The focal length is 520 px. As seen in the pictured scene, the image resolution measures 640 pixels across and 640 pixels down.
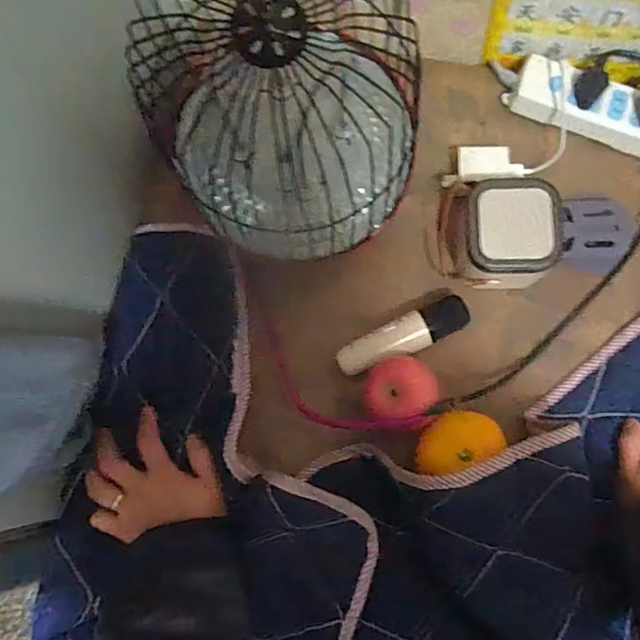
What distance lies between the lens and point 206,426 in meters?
0.51

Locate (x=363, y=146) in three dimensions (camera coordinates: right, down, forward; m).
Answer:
(0.043, -0.170, 0.510)

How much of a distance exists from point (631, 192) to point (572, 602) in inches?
16.25

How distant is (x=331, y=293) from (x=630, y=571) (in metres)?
0.38

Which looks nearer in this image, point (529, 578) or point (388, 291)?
point (529, 578)

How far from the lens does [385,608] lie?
45.9 cm

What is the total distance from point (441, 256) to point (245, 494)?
1.001 ft

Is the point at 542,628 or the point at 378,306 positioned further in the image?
the point at 378,306

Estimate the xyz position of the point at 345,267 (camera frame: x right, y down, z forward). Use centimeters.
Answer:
(2.8, -5.6, 55.6)

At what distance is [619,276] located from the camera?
522mm

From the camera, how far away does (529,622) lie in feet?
1.40

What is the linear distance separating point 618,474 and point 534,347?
144 mm

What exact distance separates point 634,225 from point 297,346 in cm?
37.6

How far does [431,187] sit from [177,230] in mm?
276

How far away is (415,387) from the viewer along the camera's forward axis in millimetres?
469

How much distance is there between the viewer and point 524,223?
468 millimetres

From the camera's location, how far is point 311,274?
555 mm

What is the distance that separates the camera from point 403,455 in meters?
0.49

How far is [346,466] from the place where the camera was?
49.1 centimetres

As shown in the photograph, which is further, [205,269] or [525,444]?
[205,269]

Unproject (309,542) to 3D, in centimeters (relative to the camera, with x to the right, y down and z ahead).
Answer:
(-0.9, 19.1, 44.2)
